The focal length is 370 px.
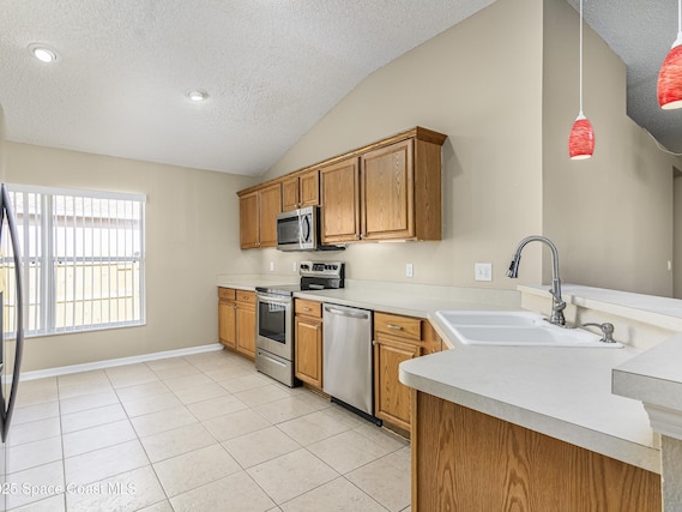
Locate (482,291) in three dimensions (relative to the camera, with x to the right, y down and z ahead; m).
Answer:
(0.99, 0.25, 2.55)

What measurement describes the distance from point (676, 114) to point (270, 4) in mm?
4641

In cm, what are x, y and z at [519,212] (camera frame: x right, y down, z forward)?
(117, -28, 237)

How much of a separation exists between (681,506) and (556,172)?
225 centimetres

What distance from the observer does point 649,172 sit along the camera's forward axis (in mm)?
3699

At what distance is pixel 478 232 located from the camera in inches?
102

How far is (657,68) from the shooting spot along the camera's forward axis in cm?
320

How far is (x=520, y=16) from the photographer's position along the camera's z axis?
2.35m

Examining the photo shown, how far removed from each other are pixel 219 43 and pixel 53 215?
263cm

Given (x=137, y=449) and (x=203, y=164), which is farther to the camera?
(x=203, y=164)

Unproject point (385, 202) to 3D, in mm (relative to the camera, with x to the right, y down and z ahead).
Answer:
(353, -424, 2893)

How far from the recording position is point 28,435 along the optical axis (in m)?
2.67

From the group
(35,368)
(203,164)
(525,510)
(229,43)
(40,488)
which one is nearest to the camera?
(525,510)

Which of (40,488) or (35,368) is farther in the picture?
(35,368)

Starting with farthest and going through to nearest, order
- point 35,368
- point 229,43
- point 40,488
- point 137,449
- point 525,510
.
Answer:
point 35,368, point 229,43, point 137,449, point 40,488, point 525,510

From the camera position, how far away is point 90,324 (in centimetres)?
422

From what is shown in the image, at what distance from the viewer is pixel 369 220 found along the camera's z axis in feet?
10.0

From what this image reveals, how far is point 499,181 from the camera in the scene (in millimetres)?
2477

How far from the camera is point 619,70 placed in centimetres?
310

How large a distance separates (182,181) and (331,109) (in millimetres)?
2190

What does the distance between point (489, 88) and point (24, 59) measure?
344 centimetres

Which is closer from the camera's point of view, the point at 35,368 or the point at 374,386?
the point at 374,386

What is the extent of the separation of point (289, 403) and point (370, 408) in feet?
2.74
